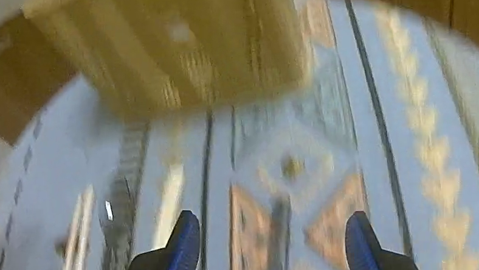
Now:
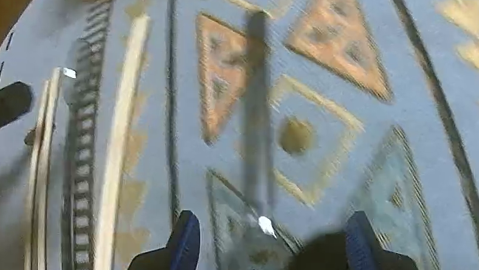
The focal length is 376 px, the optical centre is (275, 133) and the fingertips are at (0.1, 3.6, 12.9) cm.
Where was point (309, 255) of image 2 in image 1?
out of view
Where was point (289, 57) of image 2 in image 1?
[305, 250]
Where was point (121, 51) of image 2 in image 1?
[156, 197]
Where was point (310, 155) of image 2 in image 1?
out of view
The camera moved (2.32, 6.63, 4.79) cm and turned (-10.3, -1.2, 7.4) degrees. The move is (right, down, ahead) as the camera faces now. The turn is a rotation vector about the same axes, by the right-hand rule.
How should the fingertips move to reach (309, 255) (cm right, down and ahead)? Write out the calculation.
In image 1: out of view, so can't triangulate
Depth by eye ~ 14.8 cm
Right of the camera ~ 1.4 cm
Down from the camera ~ 5.0 cm
Offset = (right, down, depth) - fingertips = (1.4, 5.0, 14.8) - (0.1, 3.6, 12.9) = (1.3, 1.4, 1.9) cm
Would the fingertips close on that exact spot? maybe
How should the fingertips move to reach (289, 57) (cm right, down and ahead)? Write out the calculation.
In image 1: (305, 250)
Lens distortion: small
With the camera's turn undone = (305, 250) rotated by (10.3, 1.2, -7.4) degrees = (322, 174)
Disparity in y = 174 - 57 = 117 px
Pixels from centre = 174 - 133 = 41 px
Depth = (focal length * move down - pixels from centre * move ahead) / disparity = (376 * 6.63 - 41 * 4.79) / 117 = (2492.88 - 196.39) / 117 = 2296.49 / 117 = 19.6 cm
Right of the camera = (x - centre x) * depth / focal length = (289 - 275) * 19.6 / 376 = 0.7 cm
Down from the camera = (y - centre y) * depth / focal length = (57 - 133) * 19.6 / 376 = -4.0 cm
Offset = (right, down, depth) - fingertips = (0.7, -4.0, 19.6) - (0.1, 3.6, 12.9) = (0.6, -7.6, 6.7) cm
Would the fingertips close on that exact spot? no
